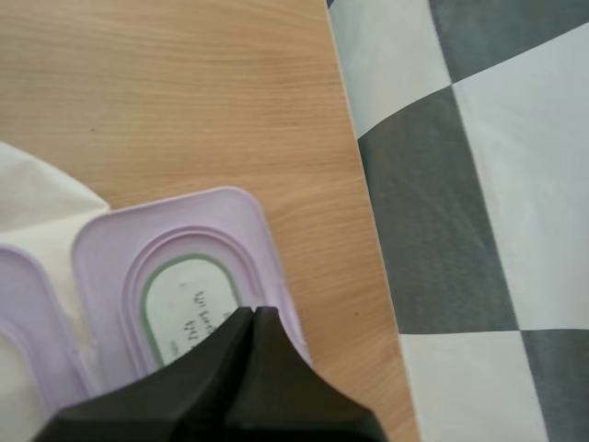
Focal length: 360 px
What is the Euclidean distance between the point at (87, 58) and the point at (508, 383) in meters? 0.303 m
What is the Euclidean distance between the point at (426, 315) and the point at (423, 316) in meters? 0.002 m
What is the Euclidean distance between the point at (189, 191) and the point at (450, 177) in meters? 0.162 m
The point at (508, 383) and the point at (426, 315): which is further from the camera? the point at (426, 315)
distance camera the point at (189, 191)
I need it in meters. 0.199 m
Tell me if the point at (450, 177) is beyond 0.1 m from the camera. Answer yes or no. yes
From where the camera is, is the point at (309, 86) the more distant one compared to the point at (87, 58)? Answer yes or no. yes
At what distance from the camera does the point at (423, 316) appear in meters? 0.251 m
